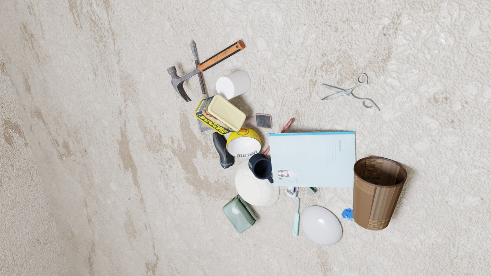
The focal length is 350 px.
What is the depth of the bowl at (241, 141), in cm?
119.4
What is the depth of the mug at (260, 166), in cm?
116.8
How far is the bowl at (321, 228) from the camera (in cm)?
116.7
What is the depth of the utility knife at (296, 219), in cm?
122.8
